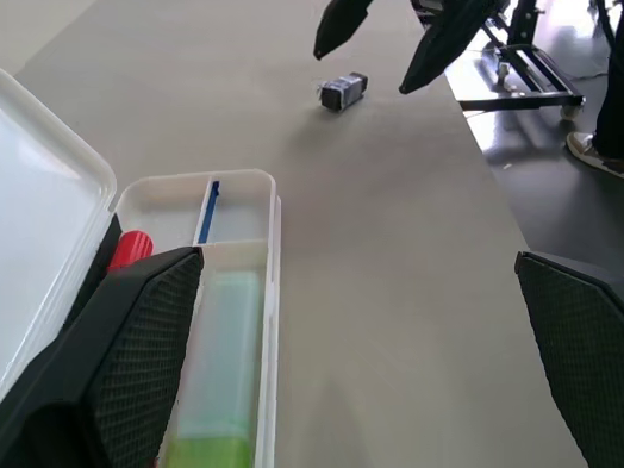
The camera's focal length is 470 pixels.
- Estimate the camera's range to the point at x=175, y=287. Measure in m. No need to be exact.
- about 0.09 metres
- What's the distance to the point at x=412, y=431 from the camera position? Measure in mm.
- about 175 millimetres
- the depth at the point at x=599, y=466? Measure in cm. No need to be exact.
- about 7 centimetres
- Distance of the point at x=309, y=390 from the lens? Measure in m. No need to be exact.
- about 0.19 metres
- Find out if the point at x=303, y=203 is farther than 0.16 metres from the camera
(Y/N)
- Y
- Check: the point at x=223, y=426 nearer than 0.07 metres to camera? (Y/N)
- N
